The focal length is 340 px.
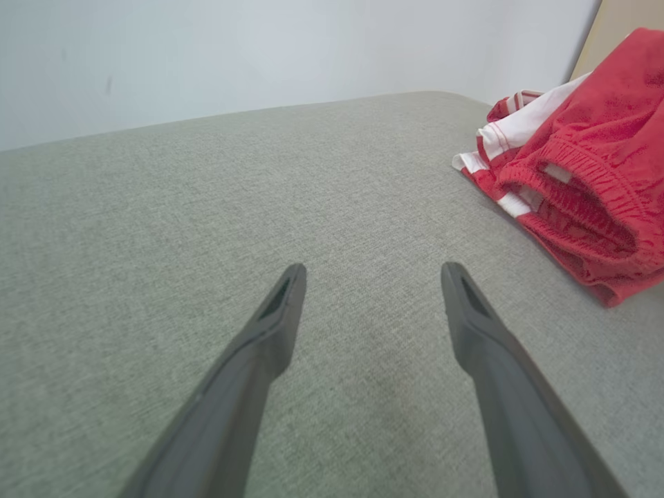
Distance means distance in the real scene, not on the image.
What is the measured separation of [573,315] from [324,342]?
143mm

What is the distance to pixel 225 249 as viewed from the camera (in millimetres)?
180

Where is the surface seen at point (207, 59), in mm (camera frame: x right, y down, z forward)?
(-173, -267, 495)

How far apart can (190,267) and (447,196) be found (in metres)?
0.179

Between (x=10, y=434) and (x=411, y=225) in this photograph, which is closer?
(x=10, y=434)

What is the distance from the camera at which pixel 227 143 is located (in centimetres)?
28.3

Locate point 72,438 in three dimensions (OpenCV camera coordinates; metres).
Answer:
(-0.081, 0.059, 0.107)

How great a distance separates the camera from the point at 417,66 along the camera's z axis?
693 mm

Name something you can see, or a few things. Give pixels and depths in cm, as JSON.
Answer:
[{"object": "garment", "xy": [626, 180], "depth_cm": 16.6}]

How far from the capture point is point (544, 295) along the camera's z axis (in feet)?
0.597

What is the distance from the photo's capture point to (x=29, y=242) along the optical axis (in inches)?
6.87

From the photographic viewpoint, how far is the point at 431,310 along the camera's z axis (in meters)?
0.162

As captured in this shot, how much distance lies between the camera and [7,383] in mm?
119

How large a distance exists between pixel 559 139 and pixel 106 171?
0.965 feet

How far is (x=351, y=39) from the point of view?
0.590 metres

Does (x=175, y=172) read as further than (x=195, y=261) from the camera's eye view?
Yes

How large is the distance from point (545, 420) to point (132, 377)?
130 mm

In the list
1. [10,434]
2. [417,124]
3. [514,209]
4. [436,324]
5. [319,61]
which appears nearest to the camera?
[10,434]
